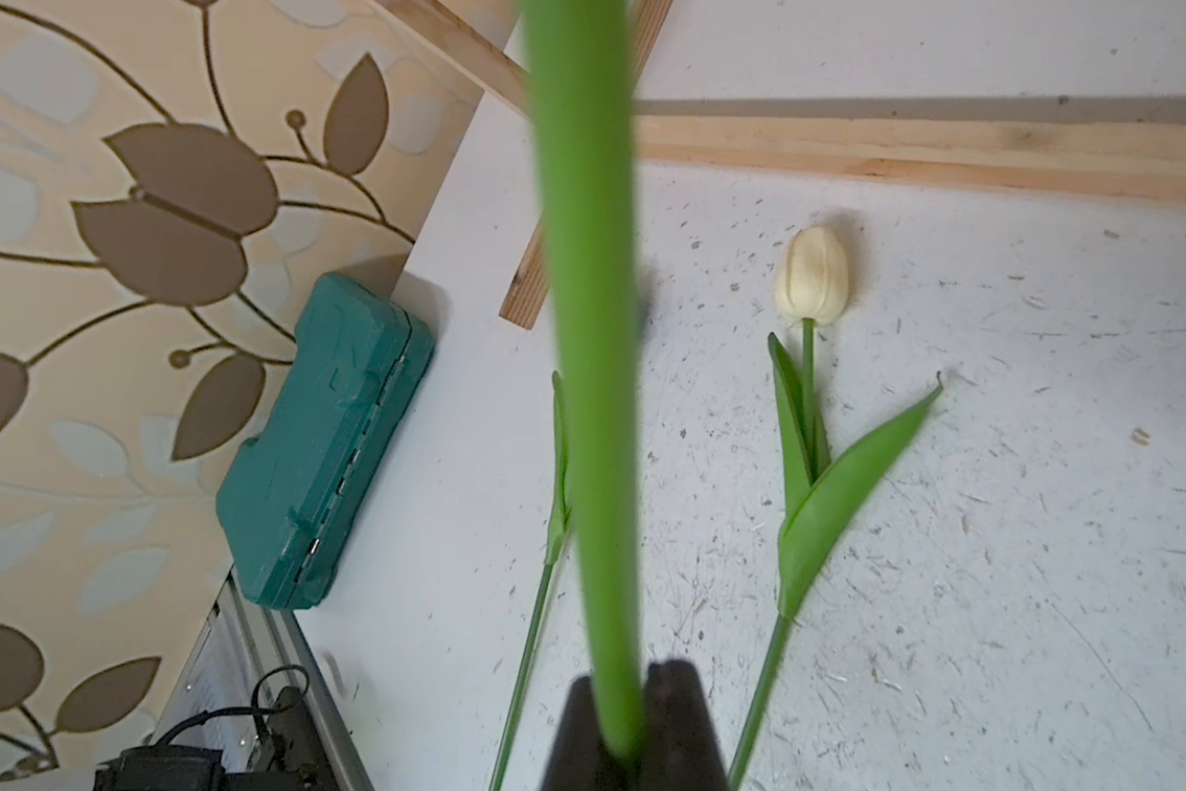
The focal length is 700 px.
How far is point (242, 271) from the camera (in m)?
0.667
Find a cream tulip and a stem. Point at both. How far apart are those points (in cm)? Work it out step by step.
Cream tulip: at (811, 279), depth ~ 31.9 cm
Stem: at (783, 624), depth ~ 30.3 cm
Difference in the image plane ~ 14.0 cm
Depth difference = 31.9 - 30.3 = 1.6 cm
Total distance = sqrt(difference in the image plane**2 + depth difference**2) = sqrt(14.0**2 + 1.6**2) = 14.1 cm
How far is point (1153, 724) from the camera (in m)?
0.215
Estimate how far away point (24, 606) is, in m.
0.626
